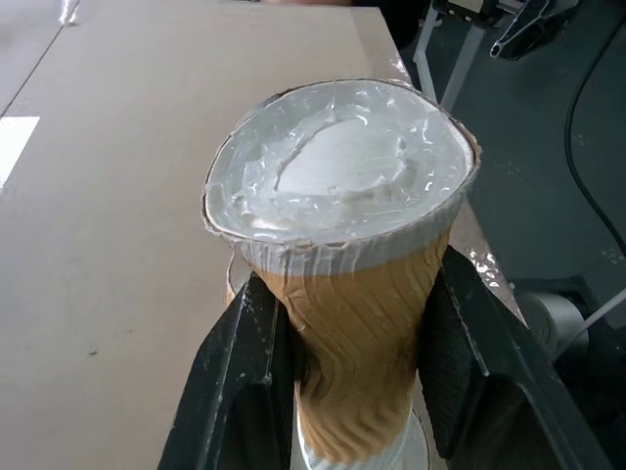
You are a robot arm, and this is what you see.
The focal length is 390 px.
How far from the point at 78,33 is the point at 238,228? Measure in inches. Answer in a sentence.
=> Measured point to point, the point at 238,228 and the point at 78,33 are 19.5 inches apart.
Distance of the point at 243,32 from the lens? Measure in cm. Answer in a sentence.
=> Along the camera's viewing axis, the point at 243,32 is 45.3 centimetres out.
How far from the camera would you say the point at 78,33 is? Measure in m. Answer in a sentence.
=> From the lens, the point at 78,33 is about 0.427 metres away.
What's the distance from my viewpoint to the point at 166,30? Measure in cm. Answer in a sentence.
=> The point at 166,30 lies at roughly 44.5 centimetres from the camera.
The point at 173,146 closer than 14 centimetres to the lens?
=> No
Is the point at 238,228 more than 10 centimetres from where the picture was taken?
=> No
